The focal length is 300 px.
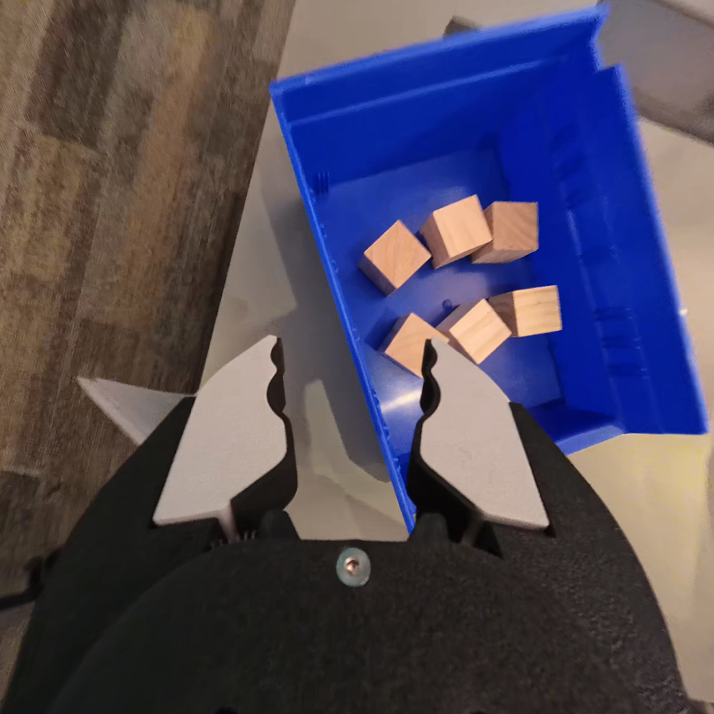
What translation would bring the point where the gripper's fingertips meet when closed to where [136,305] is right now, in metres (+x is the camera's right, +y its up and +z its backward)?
(-0.682, 0.150, -0.782)

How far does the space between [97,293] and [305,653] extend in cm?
119.5

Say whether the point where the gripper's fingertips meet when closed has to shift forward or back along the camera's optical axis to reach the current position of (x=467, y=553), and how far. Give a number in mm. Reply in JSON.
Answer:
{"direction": "back", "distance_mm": 93}

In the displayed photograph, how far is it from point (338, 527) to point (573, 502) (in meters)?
0.259

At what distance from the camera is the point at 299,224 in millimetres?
265

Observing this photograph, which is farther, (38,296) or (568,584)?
(38,296)

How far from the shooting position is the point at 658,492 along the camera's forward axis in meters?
0.316

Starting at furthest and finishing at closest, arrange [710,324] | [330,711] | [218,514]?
1. [710,324]
2. [218,514]
3. [330,711]

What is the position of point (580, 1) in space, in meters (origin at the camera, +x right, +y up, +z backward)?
(0.214, 0.341, -0.287)

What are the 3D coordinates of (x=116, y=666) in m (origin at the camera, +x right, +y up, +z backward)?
(-0.031, -0.040, -0.039)

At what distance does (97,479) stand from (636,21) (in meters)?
1.446

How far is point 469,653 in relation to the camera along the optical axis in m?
0.041

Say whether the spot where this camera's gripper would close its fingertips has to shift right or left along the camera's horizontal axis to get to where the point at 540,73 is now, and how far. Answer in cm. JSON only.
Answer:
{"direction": "right", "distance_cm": 13.1}

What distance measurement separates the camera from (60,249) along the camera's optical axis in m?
0.896

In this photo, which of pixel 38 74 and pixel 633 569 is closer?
pixel 633 569

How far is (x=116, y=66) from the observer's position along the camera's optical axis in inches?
35.17

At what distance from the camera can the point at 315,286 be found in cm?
26.9

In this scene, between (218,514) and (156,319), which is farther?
(156,319)

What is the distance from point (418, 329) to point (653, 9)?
1.336ft

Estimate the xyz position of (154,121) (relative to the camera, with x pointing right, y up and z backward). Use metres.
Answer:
(-0.614, 0.717, -0.911)

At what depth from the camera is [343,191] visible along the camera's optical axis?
0.877ft

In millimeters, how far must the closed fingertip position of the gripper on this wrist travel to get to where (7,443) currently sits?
1323

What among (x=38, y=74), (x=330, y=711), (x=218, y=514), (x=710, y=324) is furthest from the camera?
(x=38, y=74)

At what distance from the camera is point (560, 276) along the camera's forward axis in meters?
0.263

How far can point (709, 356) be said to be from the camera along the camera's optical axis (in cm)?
31.6

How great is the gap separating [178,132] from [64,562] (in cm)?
123.5

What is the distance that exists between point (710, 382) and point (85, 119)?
4.925 ft
